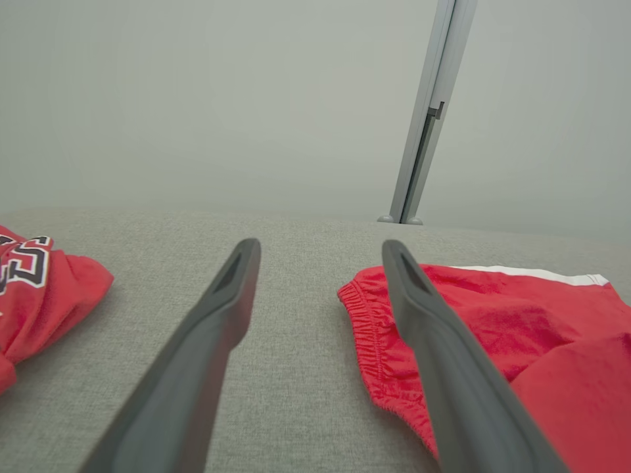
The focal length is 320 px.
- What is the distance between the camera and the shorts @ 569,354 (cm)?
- 20.2 cm
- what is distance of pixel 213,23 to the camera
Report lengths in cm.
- 55.8 cm
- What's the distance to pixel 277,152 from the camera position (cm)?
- 67.6 cm
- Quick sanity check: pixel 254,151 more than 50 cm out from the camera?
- yep
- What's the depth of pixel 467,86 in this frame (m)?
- 0.607 m
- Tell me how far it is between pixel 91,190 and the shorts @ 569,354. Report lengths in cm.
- 85.9 cm
